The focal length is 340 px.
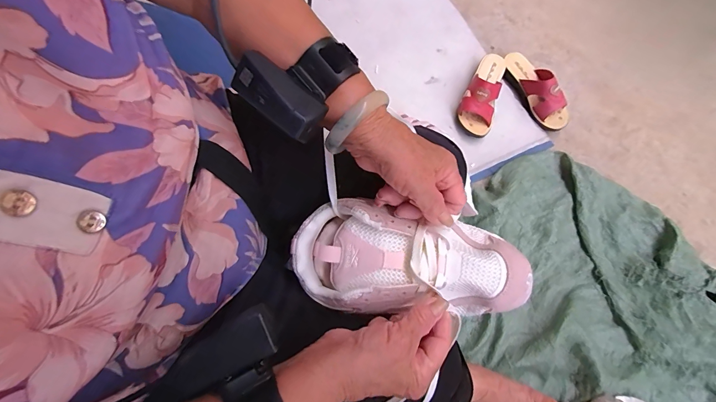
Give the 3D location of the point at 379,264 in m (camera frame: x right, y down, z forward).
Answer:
(0.020, 0.059, 0.314)

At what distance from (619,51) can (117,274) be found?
3.845 ft

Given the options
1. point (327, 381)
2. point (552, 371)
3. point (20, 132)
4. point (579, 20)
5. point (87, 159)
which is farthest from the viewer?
point (579, 20)

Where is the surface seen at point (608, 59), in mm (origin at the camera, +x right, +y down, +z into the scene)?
(660, -374, 900)

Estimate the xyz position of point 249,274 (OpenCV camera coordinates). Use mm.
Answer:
(-112, 76, 351)

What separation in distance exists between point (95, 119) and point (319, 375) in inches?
8.17

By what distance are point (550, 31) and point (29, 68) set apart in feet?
3.64

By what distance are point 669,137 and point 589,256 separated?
1.359 ft

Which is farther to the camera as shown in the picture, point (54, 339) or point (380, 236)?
point (380, 236)

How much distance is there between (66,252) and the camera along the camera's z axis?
0.18 metres

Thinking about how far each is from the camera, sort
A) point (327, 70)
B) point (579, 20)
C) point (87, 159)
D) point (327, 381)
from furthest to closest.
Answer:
point (579, 20) > point (327, 70) > point (327, 381) > point (87, 159)

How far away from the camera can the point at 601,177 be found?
79.2 cm

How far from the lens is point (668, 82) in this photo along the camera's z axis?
2.859ft

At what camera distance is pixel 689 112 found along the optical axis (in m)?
0.86

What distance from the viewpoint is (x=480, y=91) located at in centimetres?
79.7

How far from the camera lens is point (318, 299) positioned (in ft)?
1.11

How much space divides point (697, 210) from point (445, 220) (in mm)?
894

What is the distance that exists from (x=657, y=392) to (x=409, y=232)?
0.74m

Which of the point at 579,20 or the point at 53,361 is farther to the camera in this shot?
the point at 579,20

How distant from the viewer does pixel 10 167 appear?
0.512 feet

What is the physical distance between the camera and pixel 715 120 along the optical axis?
34.27 inches

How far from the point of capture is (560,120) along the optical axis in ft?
2.78

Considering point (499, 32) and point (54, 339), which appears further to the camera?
point (499, 32)
